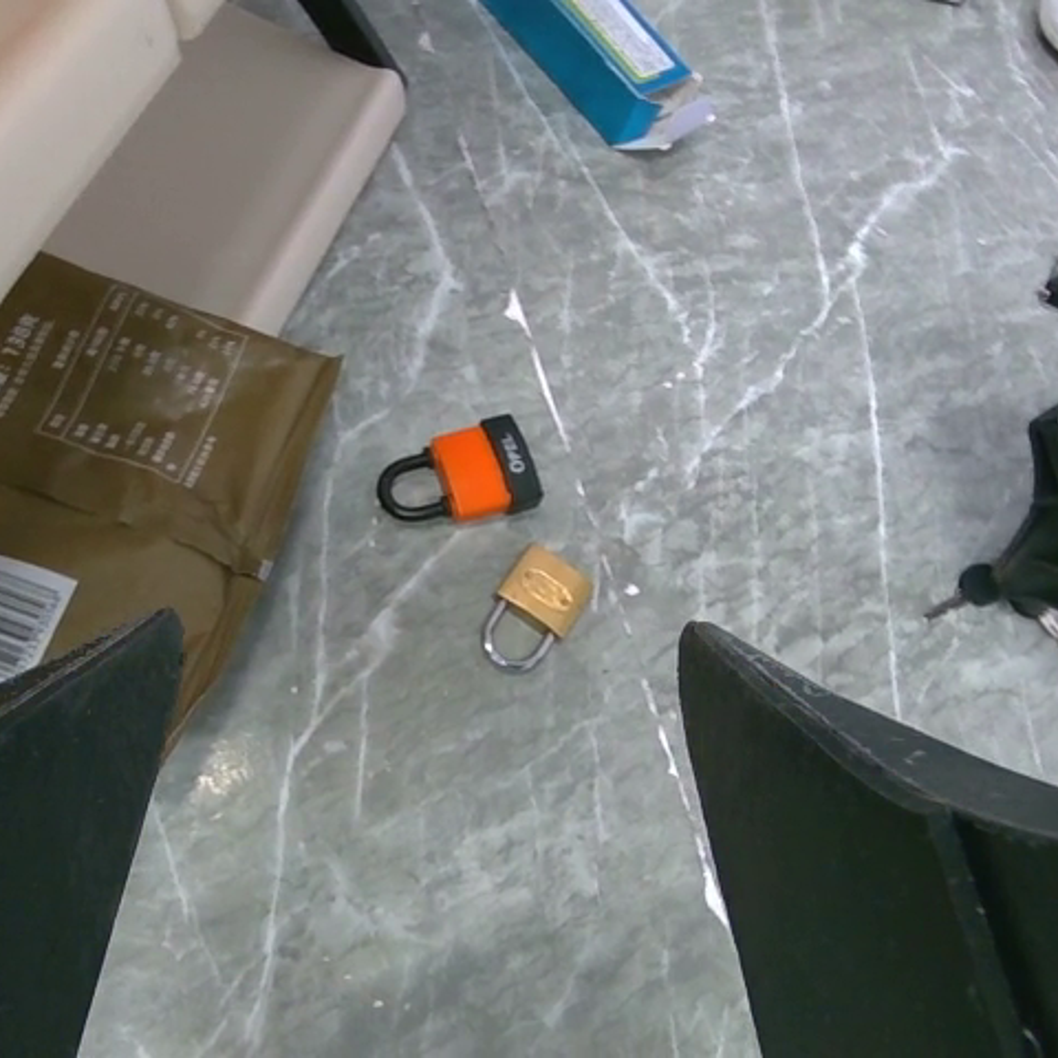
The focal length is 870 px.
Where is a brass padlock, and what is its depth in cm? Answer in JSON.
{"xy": [541, 589], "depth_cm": 39.2}
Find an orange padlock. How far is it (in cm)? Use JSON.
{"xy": [488, 472], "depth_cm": 39.7}
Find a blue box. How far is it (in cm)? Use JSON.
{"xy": [609, 60], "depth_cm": 49.2}
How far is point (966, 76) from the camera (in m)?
0.622
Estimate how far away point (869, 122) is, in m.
0.579
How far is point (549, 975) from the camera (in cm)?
34.4
